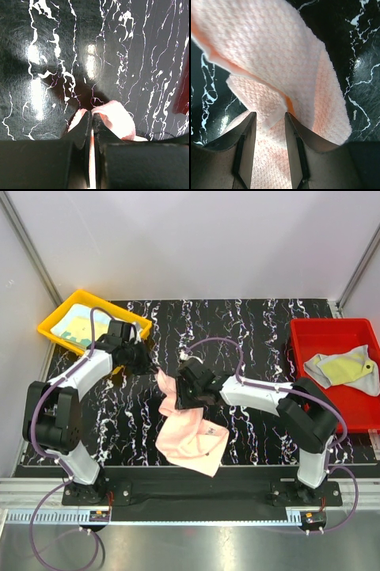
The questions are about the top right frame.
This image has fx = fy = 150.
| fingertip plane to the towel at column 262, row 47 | 2.6 centimeters. |
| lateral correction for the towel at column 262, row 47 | Left by 0.5 centimeters. |
